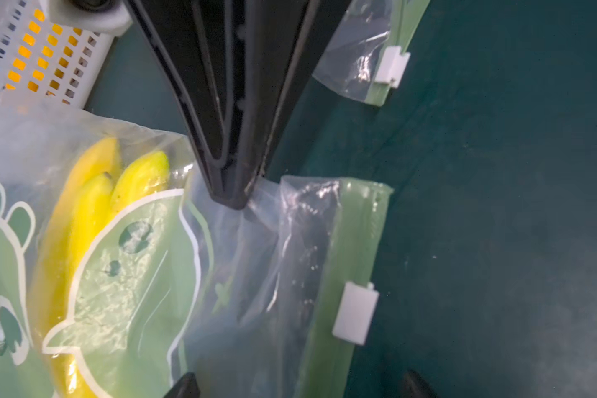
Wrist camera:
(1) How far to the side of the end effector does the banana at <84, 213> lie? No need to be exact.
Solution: 0.13 m left
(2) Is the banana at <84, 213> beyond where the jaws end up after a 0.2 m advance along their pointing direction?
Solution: Nope
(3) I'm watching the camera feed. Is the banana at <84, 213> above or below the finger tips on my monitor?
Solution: Above
